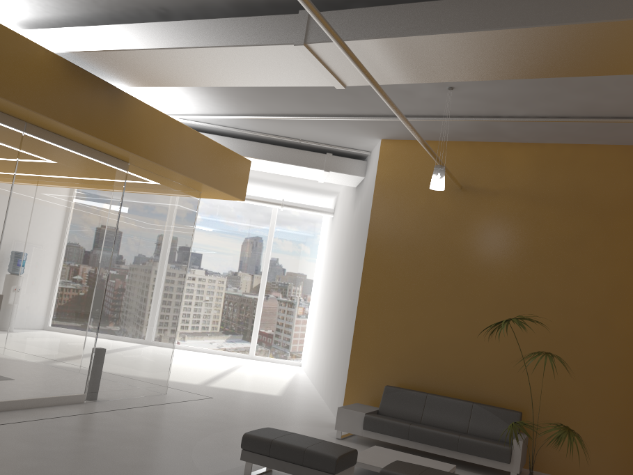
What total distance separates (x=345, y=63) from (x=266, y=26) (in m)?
0.81

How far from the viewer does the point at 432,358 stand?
29.4 ft

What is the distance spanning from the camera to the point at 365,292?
9557 mm

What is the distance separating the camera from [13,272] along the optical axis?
704 cm

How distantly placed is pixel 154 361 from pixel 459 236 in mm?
4981

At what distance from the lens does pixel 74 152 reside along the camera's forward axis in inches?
303

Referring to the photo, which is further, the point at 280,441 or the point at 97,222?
the point at 97,222

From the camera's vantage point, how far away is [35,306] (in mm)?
7355

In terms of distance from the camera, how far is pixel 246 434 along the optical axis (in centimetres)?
594

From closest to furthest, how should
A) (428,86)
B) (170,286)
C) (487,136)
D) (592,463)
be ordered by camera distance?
(428,86) → (592,463) → (487,136) → (170,286)

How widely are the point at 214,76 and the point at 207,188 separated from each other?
312 centimetres

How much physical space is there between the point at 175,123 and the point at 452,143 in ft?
13.4

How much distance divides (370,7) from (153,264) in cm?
538

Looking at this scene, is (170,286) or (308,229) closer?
(170,286)

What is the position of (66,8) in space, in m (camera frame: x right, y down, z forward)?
(-2.72, -2.49, 6.74)

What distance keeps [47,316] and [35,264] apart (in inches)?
27.1

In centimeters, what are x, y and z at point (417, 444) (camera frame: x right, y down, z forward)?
(129, 264, 783)

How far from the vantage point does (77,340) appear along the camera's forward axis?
800cm

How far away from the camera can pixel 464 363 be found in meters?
8.77

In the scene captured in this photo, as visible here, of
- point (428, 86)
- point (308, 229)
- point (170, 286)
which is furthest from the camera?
point (308, 229)

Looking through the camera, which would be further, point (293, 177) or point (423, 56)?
point (293, 177)

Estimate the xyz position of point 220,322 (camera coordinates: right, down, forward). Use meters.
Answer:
(-2.69, 2.39, 17.27)

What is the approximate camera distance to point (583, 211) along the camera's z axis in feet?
27.8
